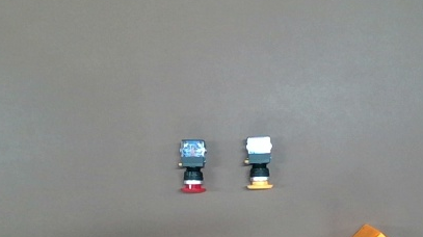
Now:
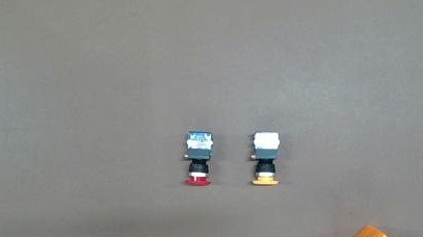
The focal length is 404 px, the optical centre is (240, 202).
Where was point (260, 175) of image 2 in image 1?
[254, 179]
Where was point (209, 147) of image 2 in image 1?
[202, 154]
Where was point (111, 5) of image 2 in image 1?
[100, 20]
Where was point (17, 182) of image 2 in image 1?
[15, 198]
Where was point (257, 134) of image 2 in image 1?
[249, 139]
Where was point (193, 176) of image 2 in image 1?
[188, 184]
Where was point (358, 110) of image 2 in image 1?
[348, 110]
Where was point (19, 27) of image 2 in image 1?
[10, 46]
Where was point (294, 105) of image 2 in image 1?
[285, 109]
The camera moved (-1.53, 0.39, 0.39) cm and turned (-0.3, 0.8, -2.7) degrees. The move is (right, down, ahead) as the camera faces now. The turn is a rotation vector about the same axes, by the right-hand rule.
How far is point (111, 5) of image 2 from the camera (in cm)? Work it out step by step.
In image 1: (100, 20)
Lens distortion: small
Without the rotation = (100, 20) rotated by (0.3, -0.8, 2.7) degrees = (102, 10)
Disparity in x = 102 − 111 = -9 px, too small to triangulate
Depth by eye ≈ 58.4 cm
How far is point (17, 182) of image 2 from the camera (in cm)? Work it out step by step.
In image 1: (15, 198)
Lens distortion: small
Without the rotation = (15, 198) rotated by (0.3, -0.8, 2.7) degrees = (8, 185)
Disparity in x = 8 − 17 = -9 px, too small to triangulate
Depth by eye ≈ 62.1 cm
